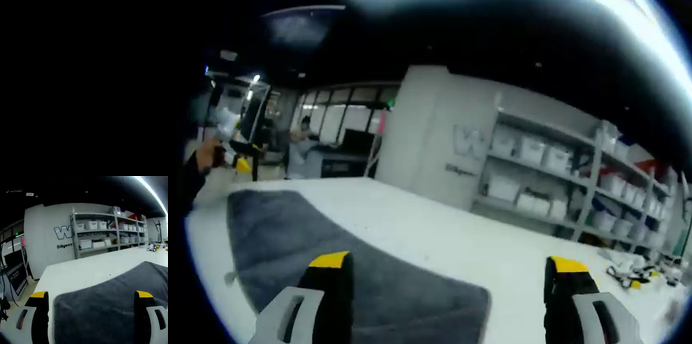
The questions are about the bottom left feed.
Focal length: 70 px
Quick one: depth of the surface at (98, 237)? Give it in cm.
From the viewpoint of this photo, the surface at (98, 237) is 283.6 centimeters away.
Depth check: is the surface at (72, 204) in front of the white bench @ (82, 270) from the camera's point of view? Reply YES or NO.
NO
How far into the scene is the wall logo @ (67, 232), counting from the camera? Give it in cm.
The distance between the lens and the wall logo @ (67, 232) is 243.6 centimeters.
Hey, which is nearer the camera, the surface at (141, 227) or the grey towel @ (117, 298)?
From the camera's viewpoint, the closer of the surface at (141, 227) and the grey towel @ (117, 298) is the grey towel @ (117, 298).
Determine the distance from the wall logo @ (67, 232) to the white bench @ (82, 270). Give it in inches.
distance from the wall logo @ (67, 232) to the white bench @ (82, 270) is roughly 87.0 inches
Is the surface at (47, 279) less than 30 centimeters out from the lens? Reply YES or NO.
NO
